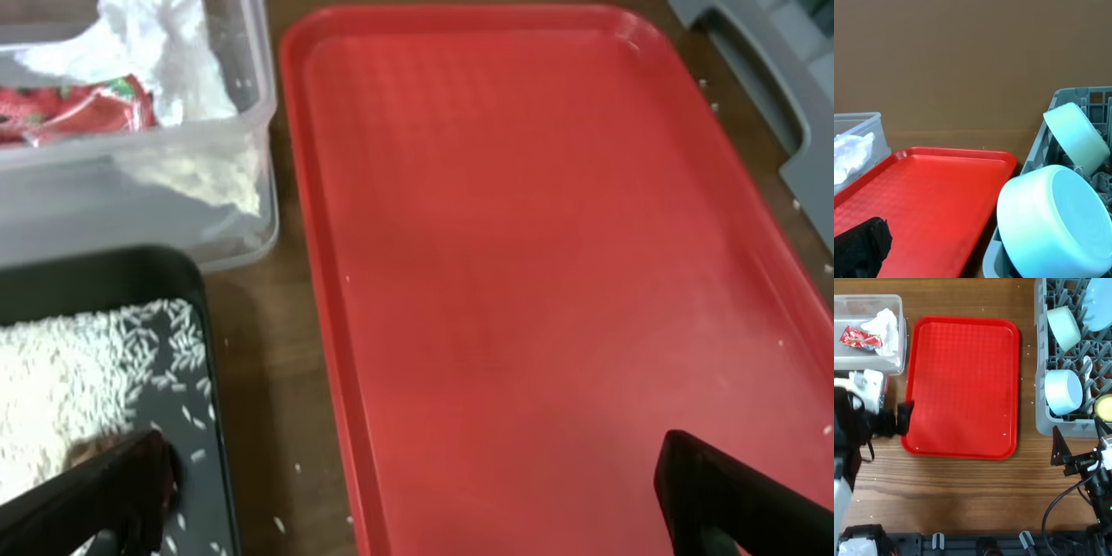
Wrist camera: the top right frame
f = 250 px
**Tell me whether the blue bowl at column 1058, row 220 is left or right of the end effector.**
I'd say right.

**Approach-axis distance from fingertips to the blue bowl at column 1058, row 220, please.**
7.3 centimeters ahead.

